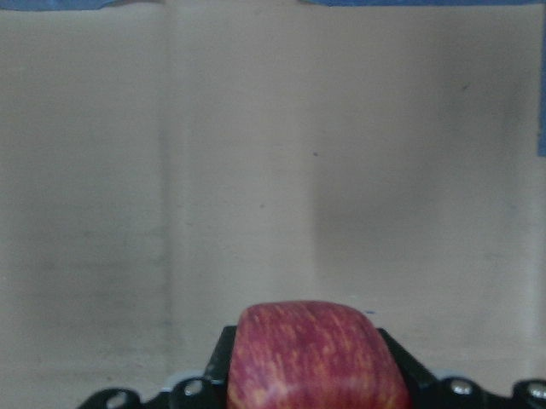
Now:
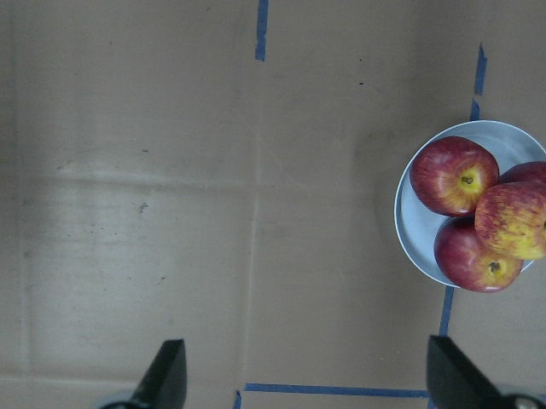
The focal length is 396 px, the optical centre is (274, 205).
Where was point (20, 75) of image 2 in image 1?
[178, 215]
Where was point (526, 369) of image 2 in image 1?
out of view
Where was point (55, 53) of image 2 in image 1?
[231, 176]
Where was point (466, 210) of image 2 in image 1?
out of view
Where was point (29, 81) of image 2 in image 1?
[193, 222]
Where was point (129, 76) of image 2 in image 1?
[347, 199]
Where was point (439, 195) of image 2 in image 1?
out of view
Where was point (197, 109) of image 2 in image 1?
[453, 239]
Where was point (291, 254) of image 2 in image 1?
out of view
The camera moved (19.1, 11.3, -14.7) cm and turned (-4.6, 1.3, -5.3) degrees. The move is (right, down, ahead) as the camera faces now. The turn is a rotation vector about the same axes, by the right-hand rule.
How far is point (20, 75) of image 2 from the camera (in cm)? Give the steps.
In image 1: (178, 215)
Lens distortion: small
Corrected for the turn = (178, 215) rotated by (4.6, -1.3, 5.3) degrees = (169, 174)
Disparity in x = 169 - 20 = 149 px
Pixels from centre = 169 - 274 = -105 px
Depth = (focal length * move right - pixels from centre * move ahead) / disparity = (396 * 19.1 - (-105) * (-14.7)) / 149 = (7563.6 - 1543.5) / 149 = 6020.1 / 149 = 40.4 cm
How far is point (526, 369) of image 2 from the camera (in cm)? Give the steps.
In image 1: out of view, so can't triangulate
Depth ≈ 48.1 cm
